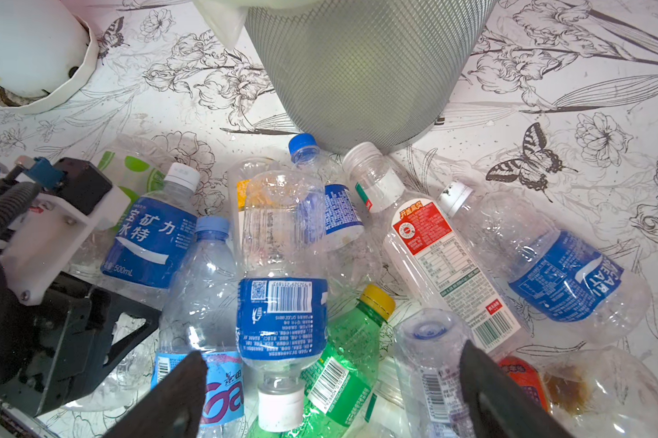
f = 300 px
Sweeping across the picture rightward, which of the blue-labelled bottle seen at 283,290 or the white cap seen at 181,174 gets touched last?
the blue-labelled bottle
To put the white cap seen at 181,174 at the image centre by sliding the object itself, should it move right or left?
right
After rotating the image 180 degrees, is the blue-labelled bottle seen at 283,290 on the left or right of the dark blue label seen at 574,276?
right
Trimming the image from the top edge downward, which of the green bottle seen at 341,377 or the blue-labelled bottle seen at 283,290 stays visible longer?
the green bottle
For an observer way out past the green bottle seen at 341,377 and the white cap seen at 181,174, facing the camera, which would be the foreground object, the white cap seen at 181,174 or the green bottle seen at 341,377?
the white cap
Suppose the wrist-camera picture is spun 180 degrees. Of the dark blue label seen at 574,276 or the green bottle seen at 341,377, which ends up closer to the image's bottom?
the dark blue label
